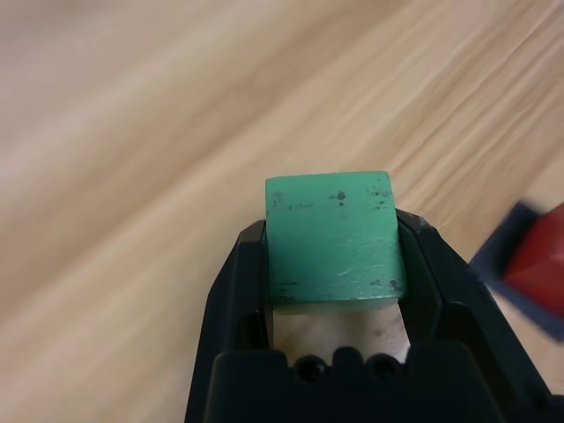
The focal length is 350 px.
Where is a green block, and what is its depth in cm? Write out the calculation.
Pixel: (333, 236)
Edges: (329, 173), (338, 301)
Span in pixels = sqrt((338 - 329)**2 + (301 - 173)**2) = 128 px
Real span ~ 4.3 cm
Distance = focal length * real span / span in pixels = 350 * 4.3 / 128 = 11.8 cm
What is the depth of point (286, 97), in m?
0.23
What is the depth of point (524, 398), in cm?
6.2
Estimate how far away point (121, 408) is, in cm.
15.1
